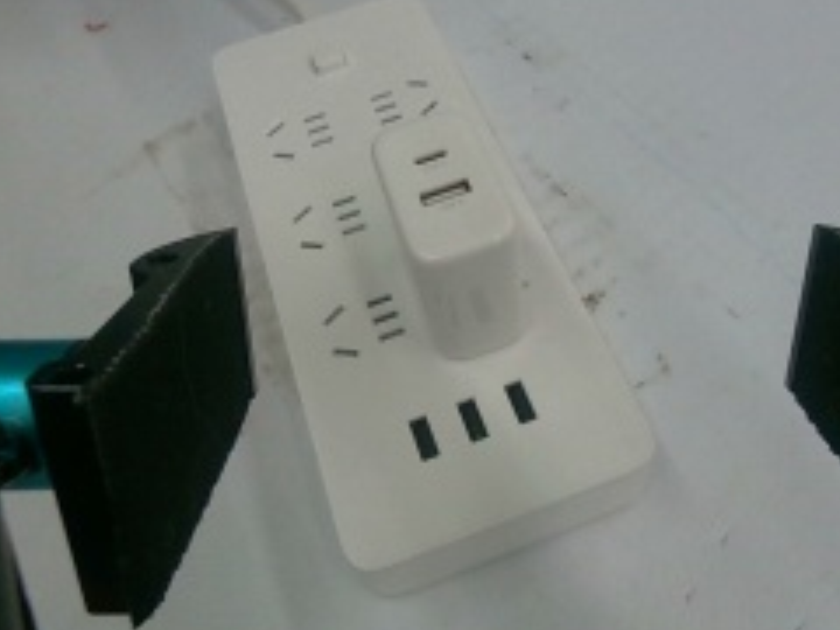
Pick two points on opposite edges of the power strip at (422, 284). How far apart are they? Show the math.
Real size: about 8.2 cm
Edges: (286, 329), (546, 245)
Size in the image = sqrt((546 - 286)^2 + (329 - 245)^2) = 273 px
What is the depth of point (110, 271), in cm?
28.2
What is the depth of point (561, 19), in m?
0.334
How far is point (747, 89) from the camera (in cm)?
30.1
